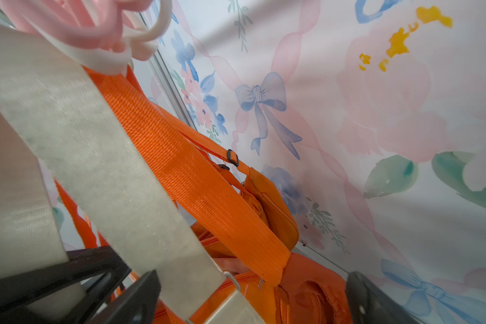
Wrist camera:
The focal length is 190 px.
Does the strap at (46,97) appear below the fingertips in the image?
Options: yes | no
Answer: no
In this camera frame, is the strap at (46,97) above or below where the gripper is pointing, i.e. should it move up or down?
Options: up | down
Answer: up
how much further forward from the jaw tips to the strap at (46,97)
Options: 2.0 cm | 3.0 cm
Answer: 2.0 cm
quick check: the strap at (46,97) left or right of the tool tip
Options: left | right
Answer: left
